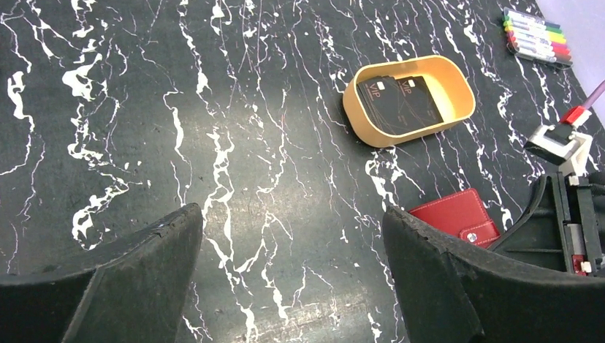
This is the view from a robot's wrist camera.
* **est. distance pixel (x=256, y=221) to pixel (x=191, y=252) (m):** 0.209
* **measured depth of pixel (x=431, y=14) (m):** 0.549
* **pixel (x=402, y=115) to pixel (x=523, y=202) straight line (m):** 0.242
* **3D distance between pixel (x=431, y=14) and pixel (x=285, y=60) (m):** 0.306
